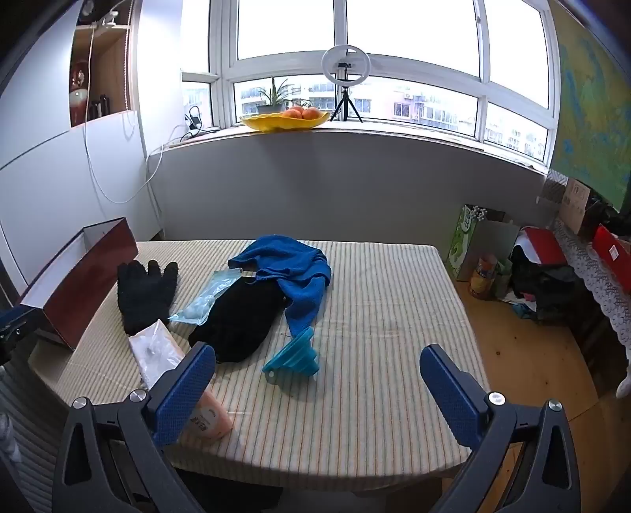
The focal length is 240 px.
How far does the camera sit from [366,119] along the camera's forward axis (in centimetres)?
115.5

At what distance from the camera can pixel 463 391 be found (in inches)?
2.65

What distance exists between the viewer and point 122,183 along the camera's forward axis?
59.1cm

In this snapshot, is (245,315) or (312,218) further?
(312,218)

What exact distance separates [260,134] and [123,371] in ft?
2.236

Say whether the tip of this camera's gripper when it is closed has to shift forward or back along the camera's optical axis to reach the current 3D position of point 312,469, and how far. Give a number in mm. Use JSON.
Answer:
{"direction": "forward", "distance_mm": 48}

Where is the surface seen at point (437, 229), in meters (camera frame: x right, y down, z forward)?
(0.415, -0.154, 0.753)

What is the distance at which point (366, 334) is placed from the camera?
306 mm

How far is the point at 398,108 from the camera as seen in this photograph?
1101mm

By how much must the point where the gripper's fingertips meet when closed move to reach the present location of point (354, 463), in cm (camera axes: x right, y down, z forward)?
(3.5, 14.3, 5.1)

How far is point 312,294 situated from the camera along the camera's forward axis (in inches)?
13.14

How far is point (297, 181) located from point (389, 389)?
2.086 feet

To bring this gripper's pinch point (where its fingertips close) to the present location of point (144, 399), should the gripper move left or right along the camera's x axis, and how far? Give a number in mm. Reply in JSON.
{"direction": "left", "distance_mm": 59}

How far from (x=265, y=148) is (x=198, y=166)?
0.805 feet

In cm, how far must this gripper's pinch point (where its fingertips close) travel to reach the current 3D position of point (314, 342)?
17.6

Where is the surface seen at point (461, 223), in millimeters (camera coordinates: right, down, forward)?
(485, -172, 701)

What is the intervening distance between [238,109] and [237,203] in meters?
0.897

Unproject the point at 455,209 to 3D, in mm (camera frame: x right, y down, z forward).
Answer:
(464, -219, 699)

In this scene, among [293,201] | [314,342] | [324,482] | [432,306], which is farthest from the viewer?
[293,201]

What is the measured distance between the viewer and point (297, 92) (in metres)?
1.093

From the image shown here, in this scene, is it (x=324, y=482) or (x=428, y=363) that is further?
(x=324, y=482)

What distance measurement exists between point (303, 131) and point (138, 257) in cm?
55.4

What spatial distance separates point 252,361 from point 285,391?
58mm

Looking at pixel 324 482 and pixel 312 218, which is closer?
pixel 324 482

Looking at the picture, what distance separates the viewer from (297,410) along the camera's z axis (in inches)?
8.99

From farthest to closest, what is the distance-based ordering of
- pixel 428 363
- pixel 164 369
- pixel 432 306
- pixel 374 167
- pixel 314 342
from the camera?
pixel 374 167
pixel 432 306
pixel 314 342
pixel 164 369
pixel 428 363

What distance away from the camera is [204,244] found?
499mm
